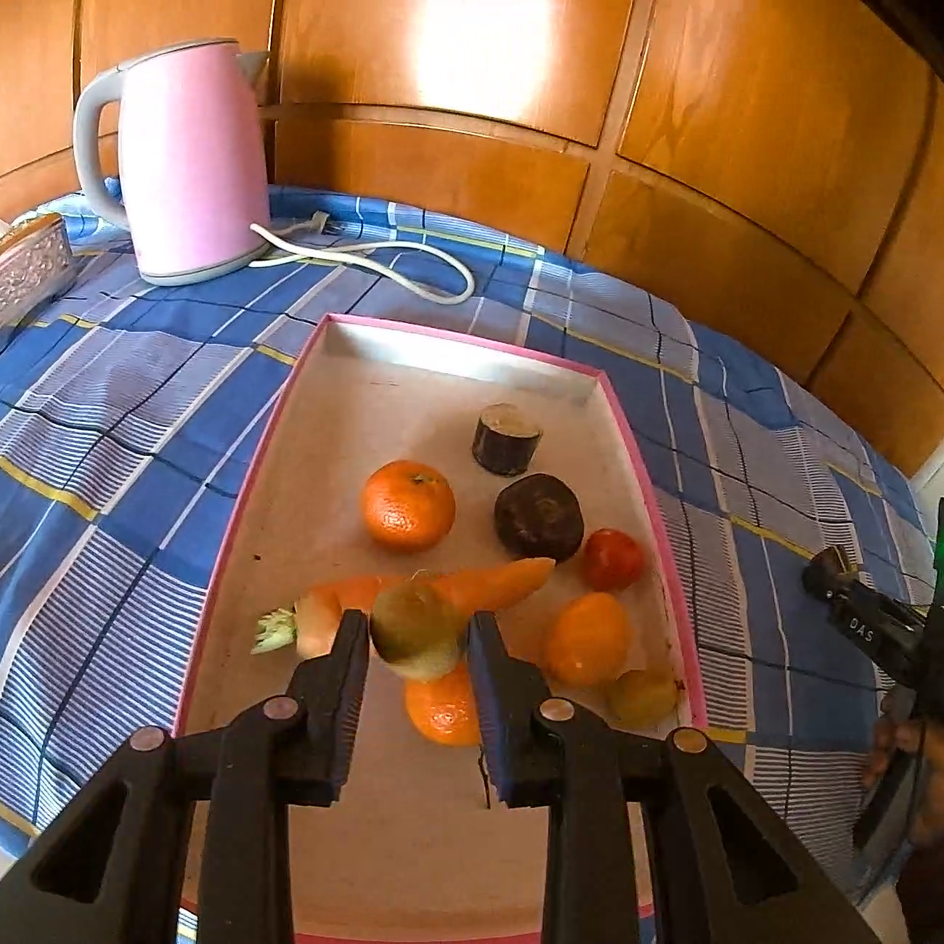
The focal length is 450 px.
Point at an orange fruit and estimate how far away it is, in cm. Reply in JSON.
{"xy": [409, 502], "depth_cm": 17.2}
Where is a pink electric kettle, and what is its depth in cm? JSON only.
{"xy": [183, 188], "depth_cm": 26.9}
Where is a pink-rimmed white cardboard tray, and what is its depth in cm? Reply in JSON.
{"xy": [409, 857], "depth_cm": 11.9}
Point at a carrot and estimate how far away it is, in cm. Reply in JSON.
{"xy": [481, 588], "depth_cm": 16.4}
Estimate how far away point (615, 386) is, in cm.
31.8
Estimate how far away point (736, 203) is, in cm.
30.6
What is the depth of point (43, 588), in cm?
15.2
